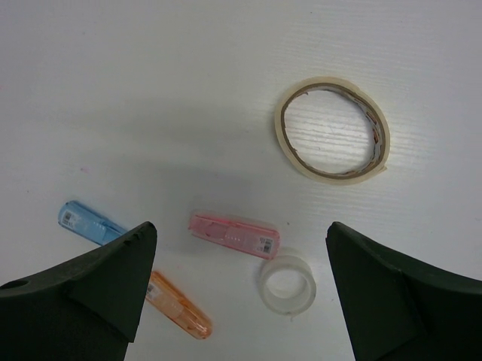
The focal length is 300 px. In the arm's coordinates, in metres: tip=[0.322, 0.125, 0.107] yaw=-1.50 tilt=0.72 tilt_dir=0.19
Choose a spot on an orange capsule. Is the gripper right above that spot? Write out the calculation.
Orange capsule: pixel (163, 295)
Spot straight below the gripper: (255, 192)
Error right in the image ≈ -0.087 m
Error up in the image ≈ -0.098 m
Image right, in the arm's axes = (cos(yaw), sin(yaw)) = (cos(-1.50), sin(-1.50)) = (0.071, -0.997)
Image up, in the arm's axes = (-sin(yaw), cos(yaw)) = (0.997, 0.071)
Move = error right × image right + error up × image up = -0.087 × (0.071, -0.997) + (-0.098) × (0.997, 0.071) = (-0.104, 0.080) m
Goal = tip + move = (0.322, 0.125) + (-0.104, 0.080) = (0.218, 0.205) m
Length of the move = √((-0.104)² + 0.080²) = 0.131 m
Lined up (within 0.02 m)? 0.131 ≥ 0.02, so no
